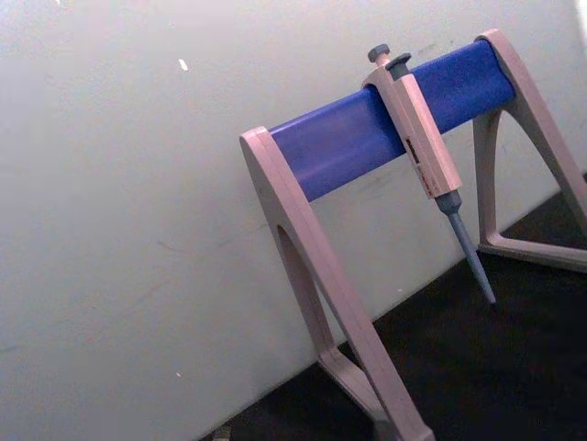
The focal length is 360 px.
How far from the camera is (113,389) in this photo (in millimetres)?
375

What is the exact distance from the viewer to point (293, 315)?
42.3 centimetres

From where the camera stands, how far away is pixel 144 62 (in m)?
0.33

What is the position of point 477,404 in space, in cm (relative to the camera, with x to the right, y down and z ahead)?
(11.9, 12.3, 23.3)

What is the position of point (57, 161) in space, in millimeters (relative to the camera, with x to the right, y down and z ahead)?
(-215, -49, 324)

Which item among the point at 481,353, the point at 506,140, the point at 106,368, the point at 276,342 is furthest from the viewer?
the point at 506,140

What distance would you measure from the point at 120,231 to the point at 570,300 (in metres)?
0.40

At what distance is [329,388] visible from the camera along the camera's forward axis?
1.111 feet

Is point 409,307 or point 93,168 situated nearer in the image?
point 93,168

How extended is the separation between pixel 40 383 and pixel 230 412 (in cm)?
19.8

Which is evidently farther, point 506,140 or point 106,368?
point 506,140

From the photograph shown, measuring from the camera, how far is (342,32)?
38.6 centimetres

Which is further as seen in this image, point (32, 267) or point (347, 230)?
point (347, 230)

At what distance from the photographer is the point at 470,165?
0.46m

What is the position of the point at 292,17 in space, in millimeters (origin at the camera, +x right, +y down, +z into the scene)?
(-3, -201, 366)

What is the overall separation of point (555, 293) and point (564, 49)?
374 mm

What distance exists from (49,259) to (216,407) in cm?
23.9

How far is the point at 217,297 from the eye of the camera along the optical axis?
0.39 m

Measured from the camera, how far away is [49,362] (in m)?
0.35

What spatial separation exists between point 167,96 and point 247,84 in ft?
0.26

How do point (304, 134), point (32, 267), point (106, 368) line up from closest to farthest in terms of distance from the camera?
point (304, 134)
point (32, 267)
point (106, 368)

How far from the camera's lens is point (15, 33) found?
298mm

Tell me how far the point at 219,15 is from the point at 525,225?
40.0 centimetres
